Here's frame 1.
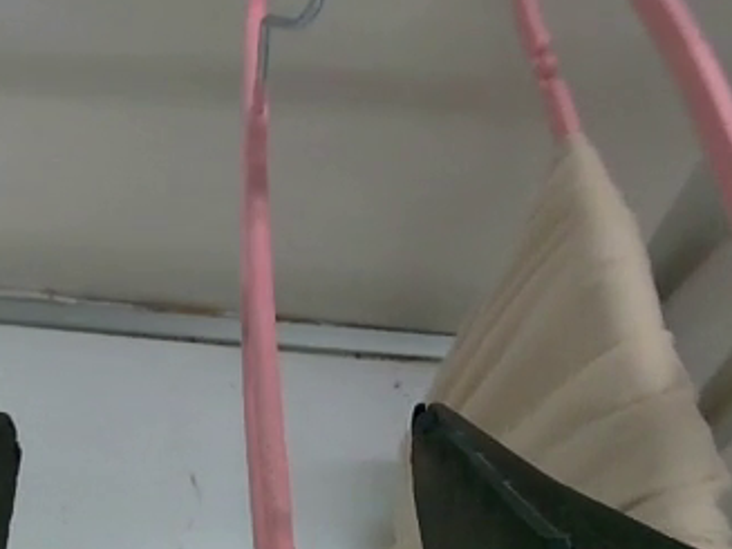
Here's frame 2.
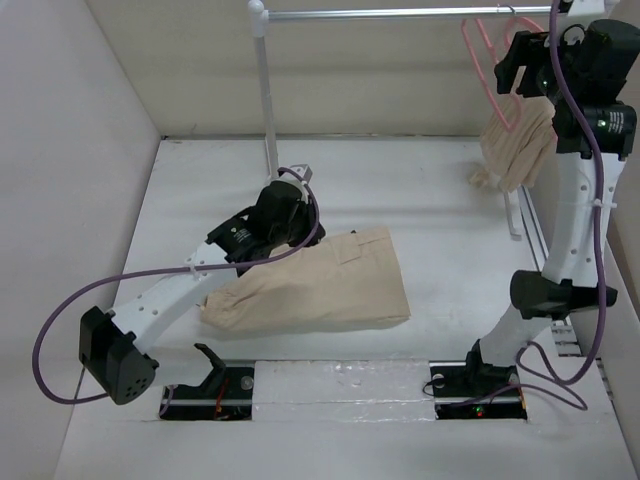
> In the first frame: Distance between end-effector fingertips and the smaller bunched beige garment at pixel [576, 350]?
The gap is 24.8 cm.
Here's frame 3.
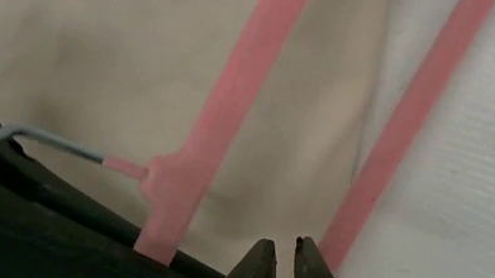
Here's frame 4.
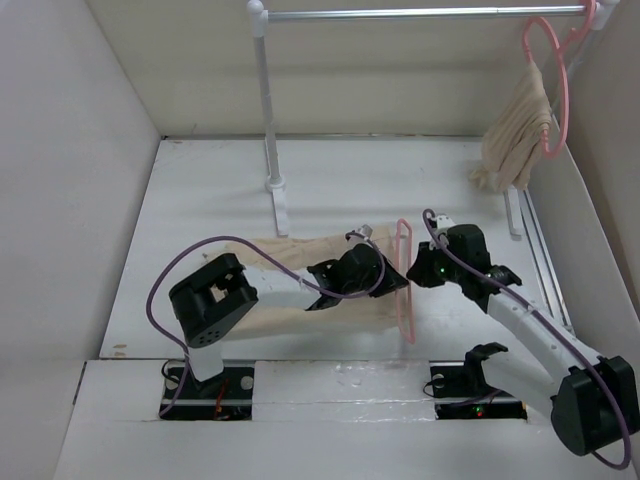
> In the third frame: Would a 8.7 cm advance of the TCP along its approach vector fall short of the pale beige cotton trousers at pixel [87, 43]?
Yes.
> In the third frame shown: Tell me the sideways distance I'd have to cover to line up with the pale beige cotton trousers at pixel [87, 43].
Best guess: 9.7 cm left.
